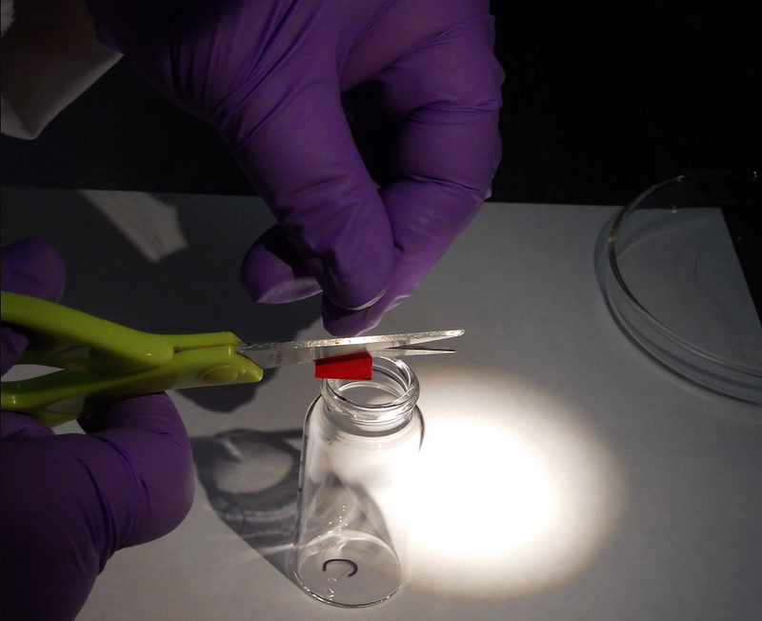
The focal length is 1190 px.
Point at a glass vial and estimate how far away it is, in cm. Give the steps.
Location: (357, 486)
Edge pixels: (340, 604), (378, 358)
Apparent span = √((378 − 340)² + (604 − 358)²) = 249 px
Real span ≈ 5.7 cm
Distance from the camera = focal length × real span ÷ apparent span = 1190 × 5.7 ÷ 249 = 27.2 cm
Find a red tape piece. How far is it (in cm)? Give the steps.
Location: (346, 367)
Edge pixels: (315, 370), (372, 365)
Apparent span = √((372 − 315)² + (370 − 365)²) = 57 px
Real span ≈ 1.2 cm
Distance from the camera = focal length × real span ÷ apparent span = 1190 × 1.2 ÷ 57 = 25.1 cm
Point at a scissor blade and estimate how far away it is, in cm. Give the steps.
Location: (338, 347)
Edge pixels: (241, 354), (462, 333)
Apparent span = √((462 − 241)² + (354 − 333)²) = 222 px
Real span ≈ 4.5 cm
Distance from the camera = focal length × real span ÷ apparent span = 1190 × 4.5 ÷ 222 = 24.1 cm
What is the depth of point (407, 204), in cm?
28.9
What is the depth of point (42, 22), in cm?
30.8
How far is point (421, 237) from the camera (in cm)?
28.8
